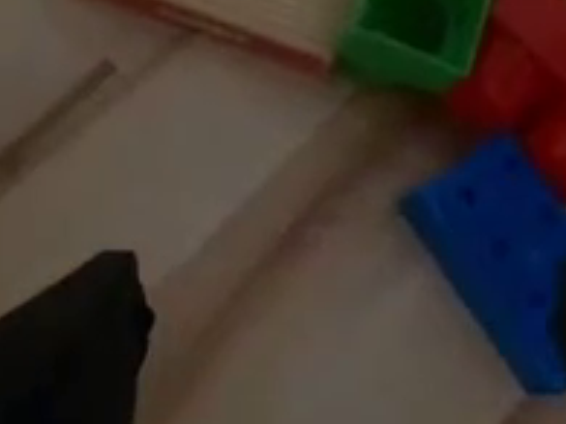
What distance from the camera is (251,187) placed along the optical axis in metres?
0.256

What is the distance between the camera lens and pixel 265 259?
25.4 centimetres

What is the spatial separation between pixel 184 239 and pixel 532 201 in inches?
3.67

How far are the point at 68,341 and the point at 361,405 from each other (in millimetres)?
182

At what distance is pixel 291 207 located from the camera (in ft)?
0.845

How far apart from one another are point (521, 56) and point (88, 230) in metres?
0.123

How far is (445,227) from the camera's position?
24.9 cm

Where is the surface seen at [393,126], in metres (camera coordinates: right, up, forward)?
(0.031, 0.025, 0.267)

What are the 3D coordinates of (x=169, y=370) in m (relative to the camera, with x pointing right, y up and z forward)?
(-0.029, -0.040, 0.244)

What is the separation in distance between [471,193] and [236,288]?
0.067 metres

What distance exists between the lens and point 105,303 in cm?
9.0

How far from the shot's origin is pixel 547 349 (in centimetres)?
24.9

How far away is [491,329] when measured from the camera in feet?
0.849

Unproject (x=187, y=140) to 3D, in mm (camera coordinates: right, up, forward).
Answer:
(-26, 19, 254)

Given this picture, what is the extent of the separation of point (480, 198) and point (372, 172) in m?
0.031

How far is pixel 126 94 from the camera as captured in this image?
0.253 m

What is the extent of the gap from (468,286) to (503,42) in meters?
0.066

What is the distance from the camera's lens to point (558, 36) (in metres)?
0.247
